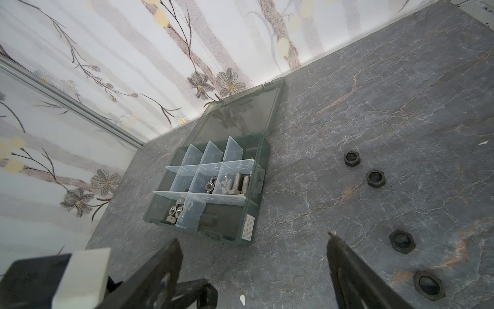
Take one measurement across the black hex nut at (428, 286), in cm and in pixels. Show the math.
True size: about 2.1 cm
Edges: (423, 295), (435, 276)
Size in pixels = sqrt((435 - 423)^2 + (295 - 276)^2) = 22 px
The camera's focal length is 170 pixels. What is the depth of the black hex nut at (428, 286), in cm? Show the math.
Distance = focal length * true size / size in pixels = 170 * 2.1 / 22 = 16.2 cm
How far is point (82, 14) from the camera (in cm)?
47.1
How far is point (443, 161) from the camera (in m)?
0.22
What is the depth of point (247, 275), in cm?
27.4
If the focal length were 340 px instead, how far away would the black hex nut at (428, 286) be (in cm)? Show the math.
Distance = focal length * true size / size in pixels = 340 * 2.1 / 22 = 32.5 cm
